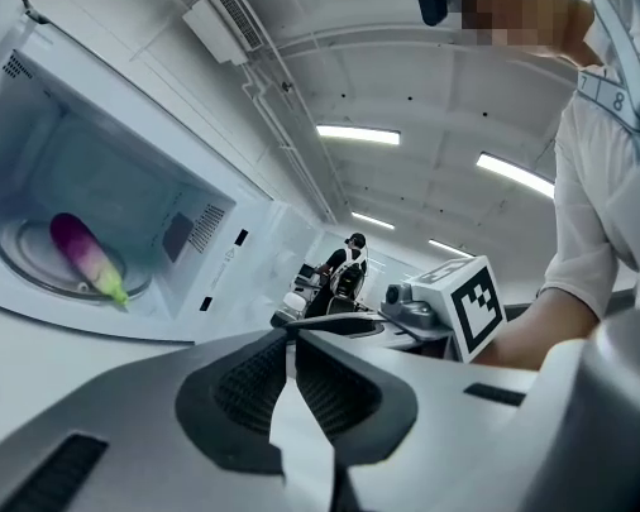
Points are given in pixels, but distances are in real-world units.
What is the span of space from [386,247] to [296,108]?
4.38 metres

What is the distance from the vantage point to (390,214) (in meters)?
5.84

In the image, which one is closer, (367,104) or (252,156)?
(367,104)

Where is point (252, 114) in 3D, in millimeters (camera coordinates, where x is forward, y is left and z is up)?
(2629, 1096, 2425)

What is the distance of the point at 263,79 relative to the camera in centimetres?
196.2

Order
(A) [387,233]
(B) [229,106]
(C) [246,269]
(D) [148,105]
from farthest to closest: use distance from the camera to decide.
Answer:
(A) [387,233], (B) [229,106], (C) [246,269], (D) [148,105]

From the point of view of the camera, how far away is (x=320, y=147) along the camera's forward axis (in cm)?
378.7

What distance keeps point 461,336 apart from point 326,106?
12.734ft

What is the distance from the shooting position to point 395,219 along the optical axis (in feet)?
19.68

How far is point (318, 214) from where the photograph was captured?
19.787 feet

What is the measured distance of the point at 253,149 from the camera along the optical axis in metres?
3.00

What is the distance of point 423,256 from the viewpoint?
538.2 cm

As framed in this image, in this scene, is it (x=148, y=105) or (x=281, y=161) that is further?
(x=281, y=161)

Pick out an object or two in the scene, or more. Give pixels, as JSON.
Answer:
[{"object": "glass turntable", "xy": [28, 274]}]

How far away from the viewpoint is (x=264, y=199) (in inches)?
9.39

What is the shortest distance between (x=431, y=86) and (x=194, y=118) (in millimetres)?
3197

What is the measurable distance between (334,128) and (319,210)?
11.606ft

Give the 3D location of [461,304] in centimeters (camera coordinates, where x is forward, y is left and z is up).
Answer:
(13.1, -10.7, -3.7)
